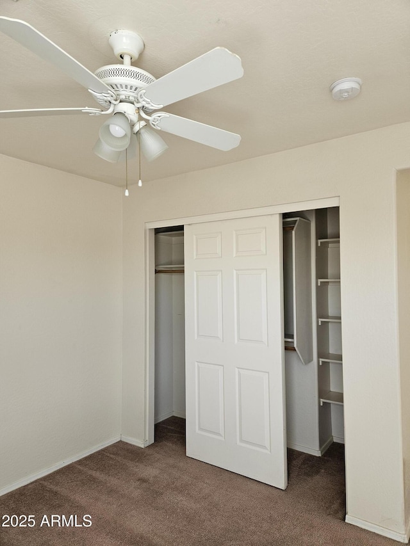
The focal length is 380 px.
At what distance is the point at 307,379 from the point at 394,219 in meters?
1.75

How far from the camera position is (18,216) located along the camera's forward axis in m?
2.99

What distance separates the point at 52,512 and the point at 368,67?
324 centimetres

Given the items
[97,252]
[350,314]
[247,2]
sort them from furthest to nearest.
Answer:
[97,252], [350,314], [247,2]

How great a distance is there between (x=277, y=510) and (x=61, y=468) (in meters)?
1.82

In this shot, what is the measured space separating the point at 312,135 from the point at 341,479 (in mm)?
2604

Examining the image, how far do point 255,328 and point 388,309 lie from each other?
1016 mm

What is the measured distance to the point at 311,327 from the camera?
3445 mm

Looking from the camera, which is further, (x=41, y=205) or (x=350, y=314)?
(x=41, y=205)

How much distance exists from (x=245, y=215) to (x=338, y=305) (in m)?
1.37

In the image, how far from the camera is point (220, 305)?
3.23 metres

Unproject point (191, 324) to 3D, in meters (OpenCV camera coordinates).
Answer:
(-0.12, 0.47, 3.41)

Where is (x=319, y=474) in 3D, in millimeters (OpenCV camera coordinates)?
(919, 1622, 3049)

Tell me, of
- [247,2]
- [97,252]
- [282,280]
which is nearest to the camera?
[247,2]

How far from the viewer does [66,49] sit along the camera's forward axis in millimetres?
1598

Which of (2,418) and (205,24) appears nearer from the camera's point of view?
(205,24)

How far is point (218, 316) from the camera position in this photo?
3.25 metres

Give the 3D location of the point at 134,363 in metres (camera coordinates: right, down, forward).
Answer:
(-0.69, 0.88, 3.70)

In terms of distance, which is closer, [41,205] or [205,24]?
[205,24]

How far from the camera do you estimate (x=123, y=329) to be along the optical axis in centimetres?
380

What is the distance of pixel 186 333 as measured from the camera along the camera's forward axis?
11.3 feet

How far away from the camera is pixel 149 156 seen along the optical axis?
1.81m

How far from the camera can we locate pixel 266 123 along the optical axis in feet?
7.68
